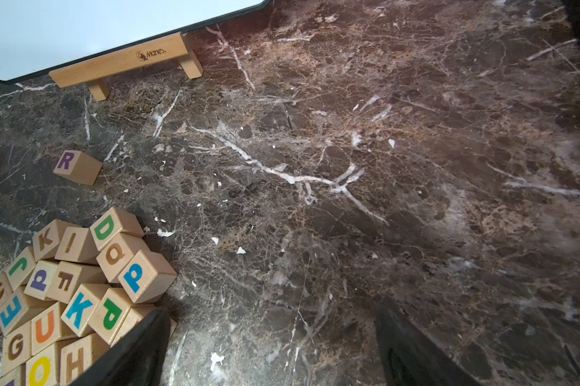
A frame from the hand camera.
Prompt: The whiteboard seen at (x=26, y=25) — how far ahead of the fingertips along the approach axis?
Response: Approximately 260 mm.

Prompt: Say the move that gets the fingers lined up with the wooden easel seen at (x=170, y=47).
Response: Left by 113 mm, up by 104 mm.

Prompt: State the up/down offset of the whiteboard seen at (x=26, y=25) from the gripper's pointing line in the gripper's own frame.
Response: Up by 127 mm.

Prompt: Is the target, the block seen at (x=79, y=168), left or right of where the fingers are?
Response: Left.

